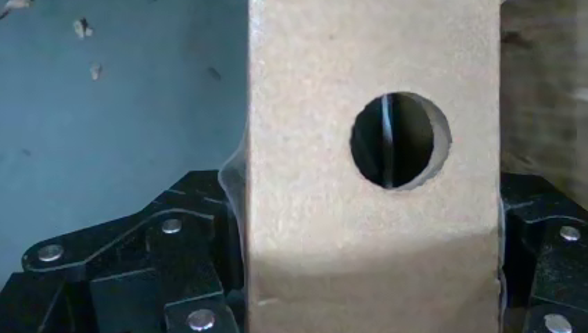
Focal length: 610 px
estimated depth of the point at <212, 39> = 30.4 cm
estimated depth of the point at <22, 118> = 30.2 cm
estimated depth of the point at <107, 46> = 29.9 cm
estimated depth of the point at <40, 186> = 30.9 cm
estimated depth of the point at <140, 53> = 30.1 cm
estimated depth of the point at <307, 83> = 11.4 cm
